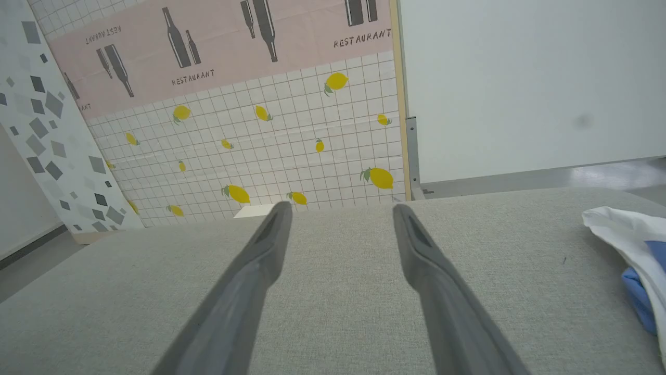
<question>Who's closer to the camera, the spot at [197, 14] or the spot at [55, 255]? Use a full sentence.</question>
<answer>Measured from the camera, the closer of the spot at [197, 14] and the spot at [55, 255] is the spot at [197, 14].</answer>
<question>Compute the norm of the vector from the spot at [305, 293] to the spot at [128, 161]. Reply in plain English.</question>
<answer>Straight-line distance, the spot at [305, 293] to the spot at [128, 161]: 114.4 centimeters.</answer>
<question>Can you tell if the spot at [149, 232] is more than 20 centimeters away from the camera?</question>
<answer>yes</answer>
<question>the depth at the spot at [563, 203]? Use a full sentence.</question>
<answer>The estimated depth of the spot at [563, 203] from the camera is 35.4 centimeters.</answer>
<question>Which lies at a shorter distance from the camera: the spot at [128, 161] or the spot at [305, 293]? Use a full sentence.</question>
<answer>Between the spot at [128, 161] and the spot at [305, 293], the lens is nearest to the spot at [305, 293].</answer>
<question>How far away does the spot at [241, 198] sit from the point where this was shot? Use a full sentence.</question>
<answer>The picture puts the spot at [241, 198] at a depth of 103.5 centimeters.</answer>
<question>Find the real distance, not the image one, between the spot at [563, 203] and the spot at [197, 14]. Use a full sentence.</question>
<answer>The straight-line distance between the spot at [563, 203] and the spot at [197, 14] is 101.1 centimeters.</answer>
